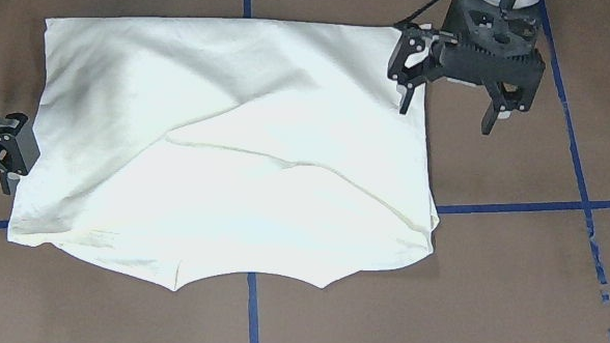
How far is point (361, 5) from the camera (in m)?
0.96
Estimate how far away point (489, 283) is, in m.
0.81
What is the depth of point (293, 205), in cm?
83.2
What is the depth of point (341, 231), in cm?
82.1
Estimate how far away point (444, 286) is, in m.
0.81
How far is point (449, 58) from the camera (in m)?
0.71
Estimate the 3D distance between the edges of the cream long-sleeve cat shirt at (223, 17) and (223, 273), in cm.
32.4
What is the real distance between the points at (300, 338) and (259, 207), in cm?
15.4
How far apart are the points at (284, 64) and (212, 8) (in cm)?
13.4
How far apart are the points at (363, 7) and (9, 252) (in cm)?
53.4
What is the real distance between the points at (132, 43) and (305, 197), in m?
0.29
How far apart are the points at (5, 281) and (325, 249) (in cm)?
35.5
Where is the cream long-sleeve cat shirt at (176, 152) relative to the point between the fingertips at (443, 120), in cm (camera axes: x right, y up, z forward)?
-29.9, -3.7, 5.2
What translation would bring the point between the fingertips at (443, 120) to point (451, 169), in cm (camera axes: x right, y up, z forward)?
2.9, -5.9, 9.4
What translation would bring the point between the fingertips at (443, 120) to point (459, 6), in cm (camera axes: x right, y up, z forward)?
-1.2, 10.3, -13.1
